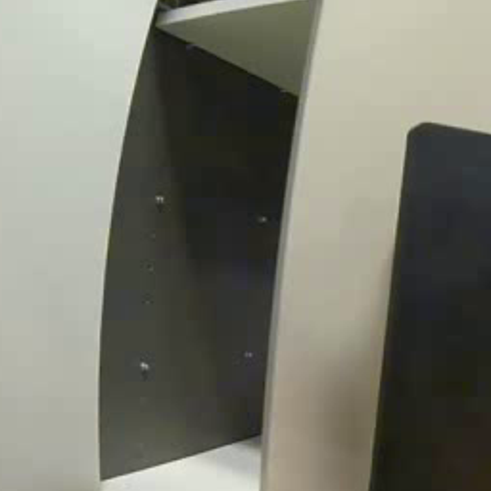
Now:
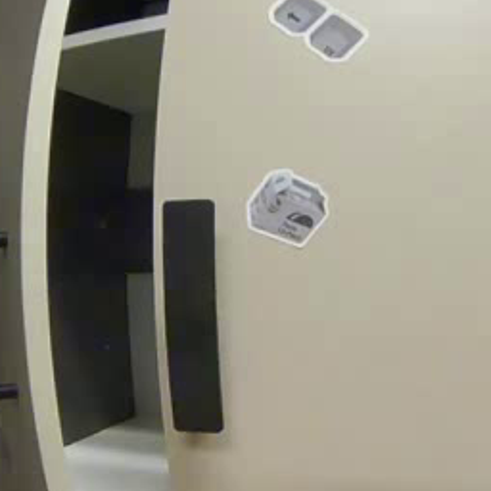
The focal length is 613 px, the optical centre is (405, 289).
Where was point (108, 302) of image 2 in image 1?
[253, 304]
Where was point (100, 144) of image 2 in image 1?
[268, 126]
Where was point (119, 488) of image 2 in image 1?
out of view
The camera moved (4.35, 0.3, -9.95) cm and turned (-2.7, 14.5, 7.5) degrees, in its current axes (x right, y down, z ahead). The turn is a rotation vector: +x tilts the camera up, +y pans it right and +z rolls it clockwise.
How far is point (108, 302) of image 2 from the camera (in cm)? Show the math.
Match in image 1: (253, 304)
Lens distortion: too large to triangulate
Depth ≈ 66.1 cm
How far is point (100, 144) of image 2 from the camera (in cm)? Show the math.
Match in image 1: (268, 126)
Lens distortion: too large to triangulate
Depth ≈ 64.3 cm
